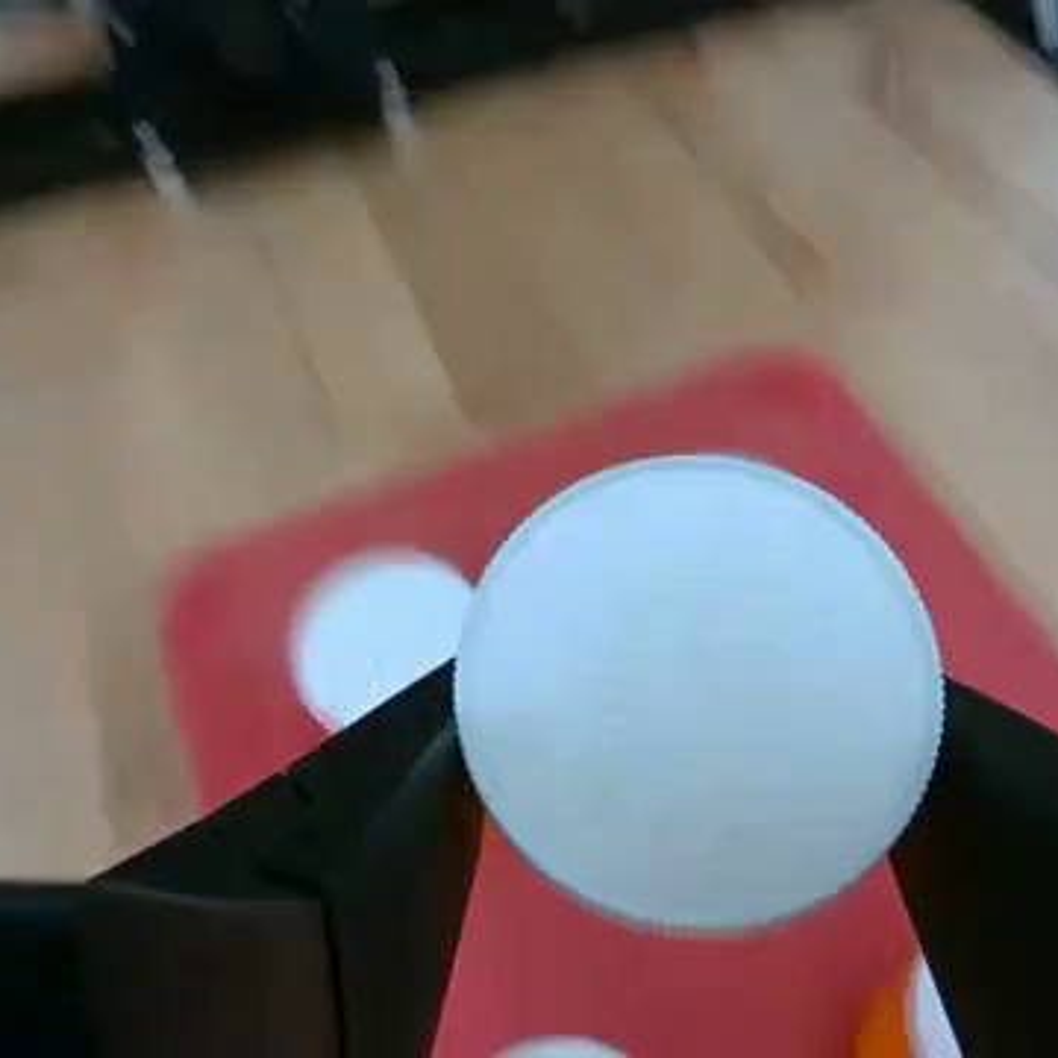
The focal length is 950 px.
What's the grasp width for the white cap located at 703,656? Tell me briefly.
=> I'd say 4.6 cm.
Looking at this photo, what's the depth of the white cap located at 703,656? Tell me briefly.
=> That's 9.2 cm.
